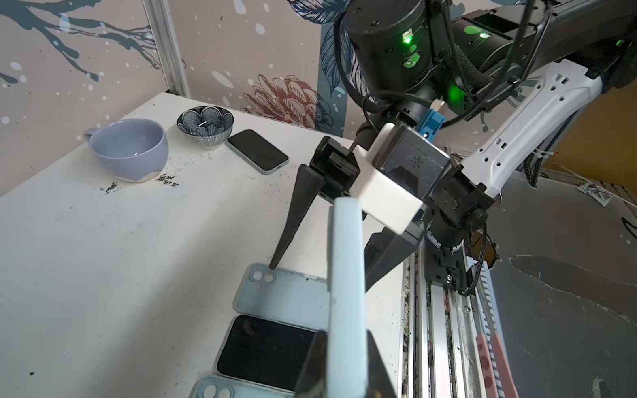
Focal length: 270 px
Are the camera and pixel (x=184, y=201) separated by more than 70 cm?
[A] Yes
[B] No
B
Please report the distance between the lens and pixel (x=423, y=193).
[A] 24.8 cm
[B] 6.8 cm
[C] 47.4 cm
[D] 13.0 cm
D
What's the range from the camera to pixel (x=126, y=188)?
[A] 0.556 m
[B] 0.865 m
A
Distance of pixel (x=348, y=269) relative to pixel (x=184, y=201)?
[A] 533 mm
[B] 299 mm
A
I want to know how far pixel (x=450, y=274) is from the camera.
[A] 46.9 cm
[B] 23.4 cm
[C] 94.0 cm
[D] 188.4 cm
A
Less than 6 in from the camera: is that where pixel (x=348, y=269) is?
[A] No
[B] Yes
B
